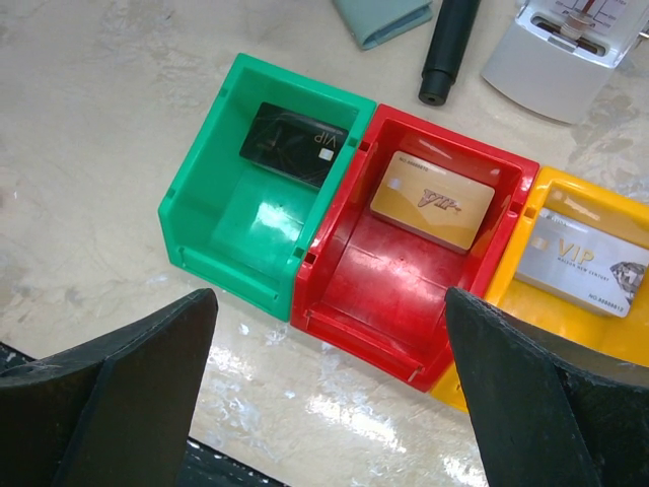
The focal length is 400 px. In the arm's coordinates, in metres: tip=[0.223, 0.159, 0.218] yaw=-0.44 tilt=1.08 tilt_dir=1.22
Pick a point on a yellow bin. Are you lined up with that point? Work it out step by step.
Yellow bin: at (560, 192)
Where the gripper would land if lowered straight down: (370, 314)
Gap right in the image ≈ 0.137 m
Gap up in the image ≈ 0.079 m
Image right, in the arm's axes = (cos(yaw), sin(yaw)) = (cos(-0.44), sin(-0.44)) = (0.905, -0.426)
Image up, in the arm's axes = (-sin(yaw), cos(yaw)) = (0.426, 0.905)
Move = gap right · image right + gap up · image up = 0.137 · (0.905, -0.426) + 0.079 · (0.426, 0.905) = (0.158, 0.013) m
New position = tip + move = (0.223, 0.159) + (0.158, 0.013) = (0.381, 0.172) m
Length of the move = √(0.158² + 0.013²) = 0.159 m
Lined up (within 0.02 m)? 0.159 ≥ 0.02, so no
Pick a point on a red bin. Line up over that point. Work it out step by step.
Red bin: at (372, 281)
Where the gripper would land if lowered straight down: (370, 314)
Gap right in the image ≈ 0.002 m
Gap up in the image ≈ 0.028 m
Image right, in the arm's axes = (cos(yaw), sin(yaw)) = (cos(-0.44), sin(-0.44)) = (0.905, -0.426)
Image up, in the arm's axes = (-sin(yaw), cos(yaw)) = (0.426, 0.905)
Move = gap right · image right + gap up · image up = 0.002 · (0.905, -0.426) + 0.028 · (0.426, 0.905) = (0.014, 0.024) m
New position = tip + move = (0.223, 0.159) + (0.014, 0.024) = (0.237, 0.183) m
Length of the move = √(0.014² + 0.024²) = 0.028 m
Lined up to begin with (within 0.02 m)? 0.028 ≥ 0.02, so no
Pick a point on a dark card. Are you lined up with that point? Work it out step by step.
Dark card: at (294, 144)
Where the gripper would land if lowered straight down: (370, 314)
Gap right in the image ≈ -0.060 m
Gap up in the image ≈ 0.144 m
Image right, in the arm's axes = (cos(yaw), sin(yaw)) = (cos(-0.44), sin(-0.44)) = (0.905, -0.426)
Image up, in the arm's axes = (-sin(yaw), cos(yaw)) = (0.426, 0.905)
Move = gap right · image right + gap up · image up = -0.060 · (0.905, -0.426) + 0.144 · (0.426, 0.905) = (0.007, 0.156) m
New position = tip + move = (0.223, 0.159) + (0.007, 0.156) = (0.230, 0.315) m
Length of the move = √(0.007² + 0.156²) = 0.156 m
Lined up (within 0.02 m)? 0.156 ≥ 0.02, so no
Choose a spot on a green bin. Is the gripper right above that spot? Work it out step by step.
Green bin: at (239, 222)
Where the gripper would land if lowered straight down: (370, 314)
Gap right in the image ≈ -0.121 m
Gap up in the image ≈ 0.086 m
Image right, in the arm's axes = (cos(yaw), sin(yaw)) = (cos(-0.44), sin(-0.44)) = (0.905, -0.426)
Image up, in the arm's axes = (-sin(yaw), cos(yaw)) = (0.426, 0.905)
Move = gap right · image right + gap up · image up = -0.121 · (0.905, -0.426) + 0.086 · (0.426, 0.905) = (-0.073, 0.129) m
New position = tip + move = (0.223, 0.159) + (-0.073, 0.129) = (0.150, 0.288) m
Length of the move = √((-0.073)² + 0.129²) = 0.148 m
Lined up (within 0.02 m)? 0.148 ≥ 0.02, so no
